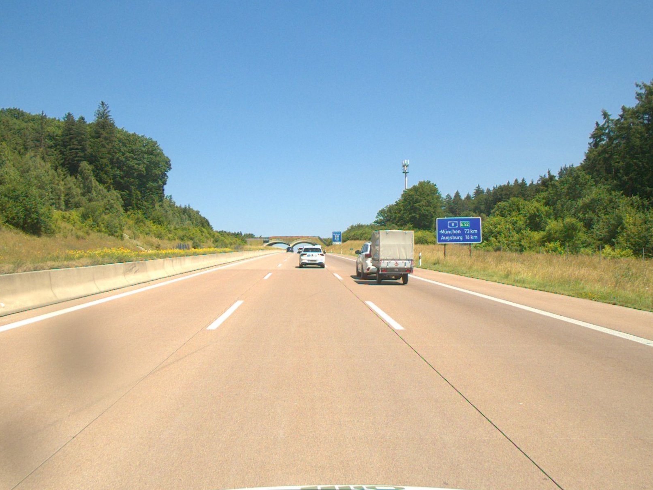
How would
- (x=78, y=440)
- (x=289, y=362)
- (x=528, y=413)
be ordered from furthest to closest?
(x=289, y=362) → (x=528, y=413) → (x=78, y=440)

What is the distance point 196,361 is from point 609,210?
7160 cm

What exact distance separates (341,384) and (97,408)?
2591mm

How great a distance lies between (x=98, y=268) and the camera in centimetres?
2085

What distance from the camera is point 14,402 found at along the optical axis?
6.40 meters

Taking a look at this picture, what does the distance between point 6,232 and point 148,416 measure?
80576mm

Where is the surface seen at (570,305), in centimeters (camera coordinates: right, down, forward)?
(646, 152, 1751)

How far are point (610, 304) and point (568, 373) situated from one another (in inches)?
429

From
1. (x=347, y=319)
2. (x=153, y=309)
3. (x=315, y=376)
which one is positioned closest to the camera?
(x=315, y=376)

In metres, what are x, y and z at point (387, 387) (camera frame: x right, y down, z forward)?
(0.66, 1.48, 7.21)

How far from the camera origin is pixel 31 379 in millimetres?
7546

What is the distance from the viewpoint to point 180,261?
116 feet

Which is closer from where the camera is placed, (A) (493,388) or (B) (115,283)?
(A) (493,388)

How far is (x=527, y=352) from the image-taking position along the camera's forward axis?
973cm

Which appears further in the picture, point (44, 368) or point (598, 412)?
point (44, 368)

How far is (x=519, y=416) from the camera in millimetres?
6098

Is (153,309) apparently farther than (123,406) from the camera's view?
Yes

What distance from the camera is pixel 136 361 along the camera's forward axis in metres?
8.72

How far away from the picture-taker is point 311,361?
29.0 feet

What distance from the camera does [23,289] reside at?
49.6ft

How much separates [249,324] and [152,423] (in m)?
7.13

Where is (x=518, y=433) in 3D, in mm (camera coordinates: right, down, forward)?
(1597, 1487, 5502)

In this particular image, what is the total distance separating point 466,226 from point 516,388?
45.8 meters
